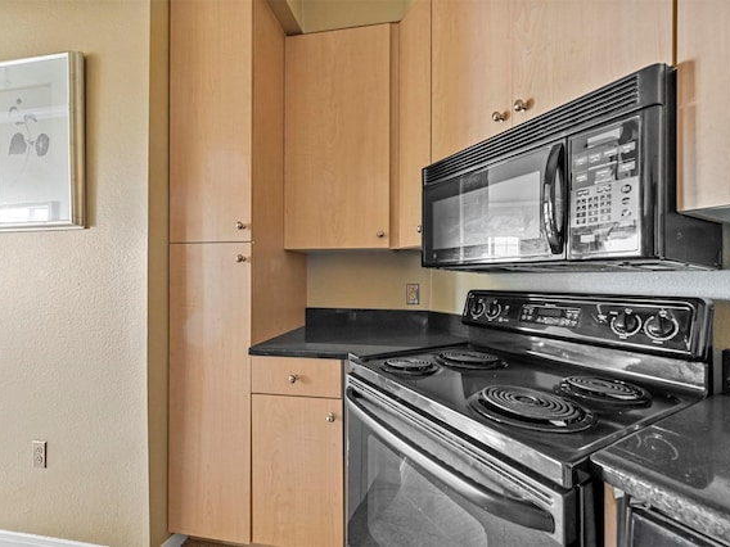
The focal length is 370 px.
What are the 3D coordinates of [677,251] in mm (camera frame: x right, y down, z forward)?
(656, -47, 784)

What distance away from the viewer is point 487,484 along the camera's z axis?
2.26 feet

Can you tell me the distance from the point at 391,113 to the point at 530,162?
86 centimetres

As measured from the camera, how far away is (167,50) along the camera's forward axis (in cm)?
155

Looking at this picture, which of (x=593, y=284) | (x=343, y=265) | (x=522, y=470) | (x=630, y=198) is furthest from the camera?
(x=343, y=265)

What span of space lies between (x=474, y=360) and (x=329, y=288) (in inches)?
40.5

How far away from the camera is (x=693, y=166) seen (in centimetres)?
72

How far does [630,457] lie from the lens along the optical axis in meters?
0.57

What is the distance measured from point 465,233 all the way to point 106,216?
4.63 feet

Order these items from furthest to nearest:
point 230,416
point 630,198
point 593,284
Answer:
point 230,416 > point 593,284 > point 630,198

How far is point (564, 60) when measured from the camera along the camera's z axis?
0.93m

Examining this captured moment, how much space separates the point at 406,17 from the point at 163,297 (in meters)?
1.53

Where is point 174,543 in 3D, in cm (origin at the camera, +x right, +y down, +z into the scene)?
(-79, 111, 155)

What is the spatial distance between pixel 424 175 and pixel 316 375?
2.80ft

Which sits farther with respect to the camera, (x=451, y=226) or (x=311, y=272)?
(x=311, y=272)

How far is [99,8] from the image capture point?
5.03 ft

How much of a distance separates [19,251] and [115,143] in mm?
632

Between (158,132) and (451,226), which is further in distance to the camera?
(158,132)

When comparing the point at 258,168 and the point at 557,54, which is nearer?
the point at 557,54

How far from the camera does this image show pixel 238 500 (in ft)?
4.84

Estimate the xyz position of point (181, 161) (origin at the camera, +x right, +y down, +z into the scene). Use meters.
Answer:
(-0.76, -0.47, 1.55)

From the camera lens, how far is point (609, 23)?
84cm

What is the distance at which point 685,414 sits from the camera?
2.50ft
